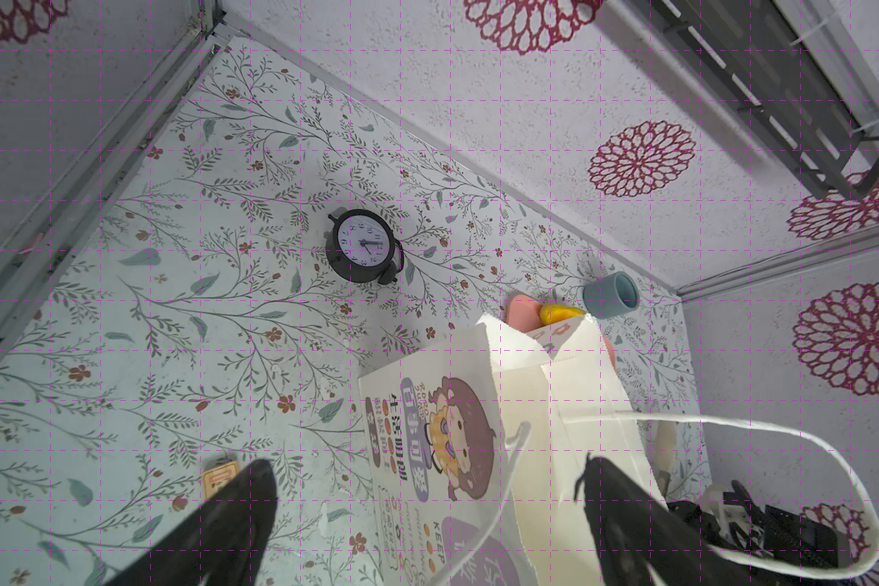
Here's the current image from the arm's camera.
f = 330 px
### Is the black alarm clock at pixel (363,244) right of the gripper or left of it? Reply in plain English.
Left, I think.

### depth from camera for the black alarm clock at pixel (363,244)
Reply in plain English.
Estimated at 43.6 centimeters.

